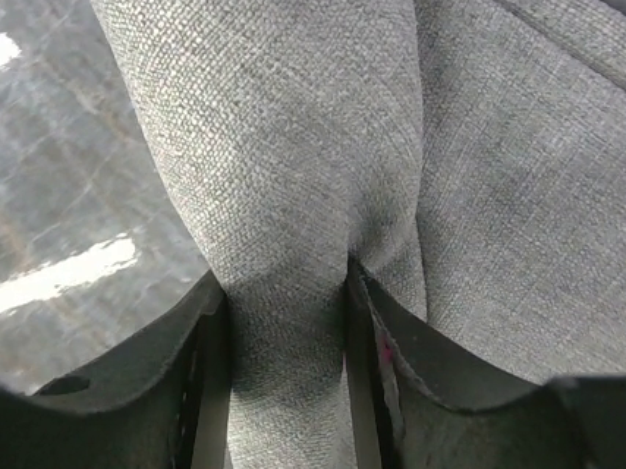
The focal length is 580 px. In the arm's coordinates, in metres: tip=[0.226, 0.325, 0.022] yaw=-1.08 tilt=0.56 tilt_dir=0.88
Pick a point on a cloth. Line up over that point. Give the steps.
Cloth: at (378, 93)
Going straight down, the gripper lands at: (288, 277)
Gap right in the picture ~ 0.022 m
Gap up in the picture ~ 0.052 m
Picture right, in the arm's axes = (cos(yaw), sin(yaw)) = (cos(-1.08), sin(-1.08)) = (0.471, -0.882)
Picture up, in the arm's axes = (-sin(yaw), cos(yaw)) = (0.882, 0.471)
Move = gap right * picture right + gap up * picture up = 0.022 * (0.471, -0.882) + 0.052 * (0.882, 0.471) = (0.056, 0.005) m
New position = tip + move = (0.226, 0.325) + (0.056, 0.005) = (0.282, 0.330) m
Length of the move = sqrt(0.056**2 + 0.005**2) = 0.056 m
Already lined up (within 0.02 m)? 0.056 >= 0.02, so no
